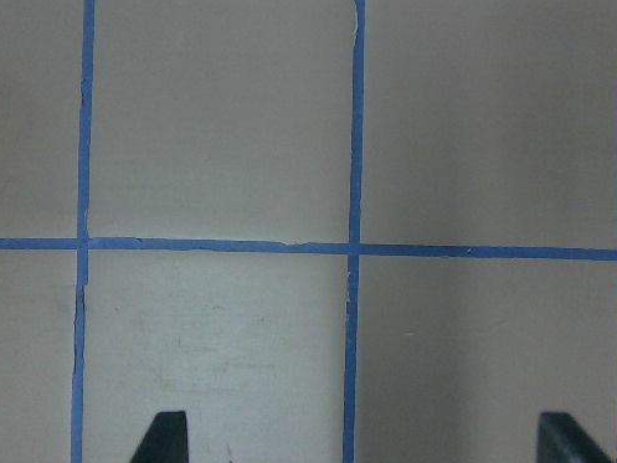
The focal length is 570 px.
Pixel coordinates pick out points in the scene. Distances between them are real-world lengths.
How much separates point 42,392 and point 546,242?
462 mm

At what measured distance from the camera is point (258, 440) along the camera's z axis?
0.509 meters

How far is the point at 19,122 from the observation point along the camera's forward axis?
50.7cm

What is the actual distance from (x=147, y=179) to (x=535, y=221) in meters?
0.343

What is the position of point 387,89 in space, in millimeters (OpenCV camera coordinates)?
(70, -124, 501)

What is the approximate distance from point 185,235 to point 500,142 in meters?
0.289

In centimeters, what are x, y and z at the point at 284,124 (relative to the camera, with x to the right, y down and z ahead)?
(-2.1, -9.4, 50.3)

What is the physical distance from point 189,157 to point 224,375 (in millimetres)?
195

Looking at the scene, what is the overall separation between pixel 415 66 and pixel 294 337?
10.25 inches

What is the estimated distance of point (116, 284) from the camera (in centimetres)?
50.9

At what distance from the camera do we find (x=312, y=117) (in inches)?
19.79

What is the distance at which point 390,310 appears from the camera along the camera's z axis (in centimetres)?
50.5

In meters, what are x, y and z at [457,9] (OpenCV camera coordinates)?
(0.131, -0.195, 0.498)

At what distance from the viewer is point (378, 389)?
506mm

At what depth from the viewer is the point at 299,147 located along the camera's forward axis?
503 mm

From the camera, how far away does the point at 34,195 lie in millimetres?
509

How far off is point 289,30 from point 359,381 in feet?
1.033

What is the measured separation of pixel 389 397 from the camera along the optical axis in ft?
1.661
